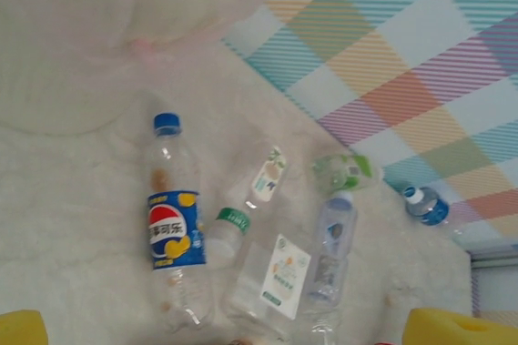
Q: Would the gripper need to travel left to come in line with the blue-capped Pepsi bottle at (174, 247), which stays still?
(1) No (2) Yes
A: (2)
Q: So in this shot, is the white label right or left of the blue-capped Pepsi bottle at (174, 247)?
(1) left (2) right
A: (2)
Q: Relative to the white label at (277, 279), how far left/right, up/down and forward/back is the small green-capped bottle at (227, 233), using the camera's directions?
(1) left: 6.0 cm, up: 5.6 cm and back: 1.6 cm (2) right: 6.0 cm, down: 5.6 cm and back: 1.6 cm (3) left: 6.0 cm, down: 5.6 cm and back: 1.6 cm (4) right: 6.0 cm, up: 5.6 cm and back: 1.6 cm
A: (1)
